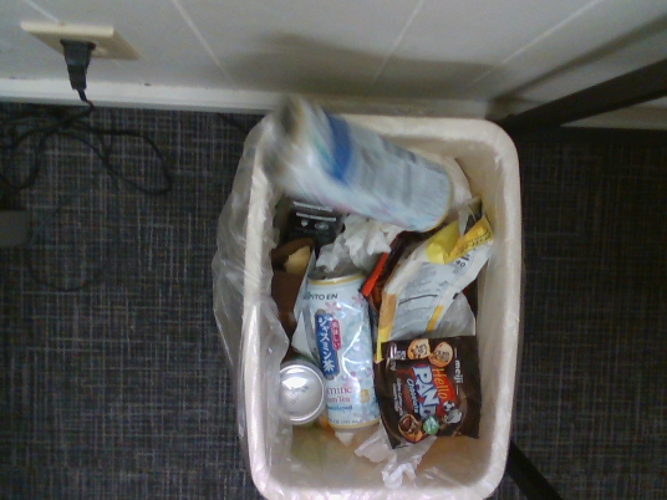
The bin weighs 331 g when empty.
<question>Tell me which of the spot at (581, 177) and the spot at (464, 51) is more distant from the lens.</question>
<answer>The spot at (581, 177)</answer>
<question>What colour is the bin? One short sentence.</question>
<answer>The bin is off-white.</answer>
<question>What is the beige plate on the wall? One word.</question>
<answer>Outlet</answer>
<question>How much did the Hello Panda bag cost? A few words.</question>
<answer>Can't tell from the photo</answer>
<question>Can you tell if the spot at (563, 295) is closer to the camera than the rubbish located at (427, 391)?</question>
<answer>No</answer>
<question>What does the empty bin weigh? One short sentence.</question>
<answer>The empty bin weighs 331 g.</answer>
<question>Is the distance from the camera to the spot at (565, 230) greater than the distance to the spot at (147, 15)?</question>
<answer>Yes</answer>
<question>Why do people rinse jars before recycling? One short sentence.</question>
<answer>Rinsing removes food residue that could contaminate other recycling.</answer>
